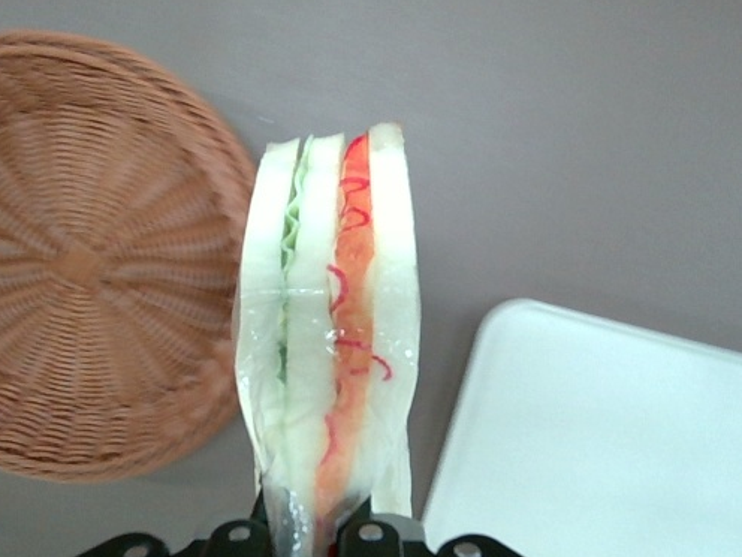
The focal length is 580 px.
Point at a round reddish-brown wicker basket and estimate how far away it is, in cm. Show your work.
Position in the image: (47, 258)
Edge pixels: (68, 35), (68, 479)
Span in the image = 479 - 35 = 444 px
Actual span ~ 28.9 cm
Depth = focal length * actual span / span in the image = 580 * 28.9 / 444 = 37.8 cm
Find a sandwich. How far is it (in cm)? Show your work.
Position in the image: (328, 348)
Edge pixels: (238, 387), (415, 387)
Span in the image = 415 - 238 = 177 px
Actual span ~ 4.3 cm
Depth = focal length * actual span / span in the image = 580 * 4.3 / 177 = 14.1 cm
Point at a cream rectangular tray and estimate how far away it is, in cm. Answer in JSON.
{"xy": [647, 488], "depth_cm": 46.3}
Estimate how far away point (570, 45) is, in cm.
40.3
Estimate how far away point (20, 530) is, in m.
0.465
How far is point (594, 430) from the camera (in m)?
0.453
